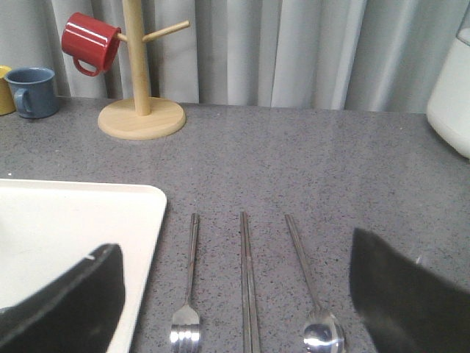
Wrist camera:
Prompt: To line the tool tip up with the spoon seen at (324, 334), do you move up or down in the image?
A: up
B: down
Response: B

Prompt: To line the tool tip up with the fork seen at (185, 334), do you move up or down in the image?
A: down
B: up
Response: A

Prompt: What advance is still needed to bring the fingertips level with the fork seen at (185, 334)?
A: 8 cm
B: 27 cm
C: 15 cm
D: 4 cm
Response: C

Prompt: I need to center on the fork seen at (185, 334). Shift left or right?
A: left
B: right
Response: A

Prompt: Should you shift left or right to be lined up with the spoon seen at (324, 334)?
A: left
B: right
Response: B

Prompt: What is the depth gap between the gripper fingertips and the spoon seen at (324, 334), along the approach direction only?
A: 33 cm
B: 15 cm
C: 71 cm
Response: B

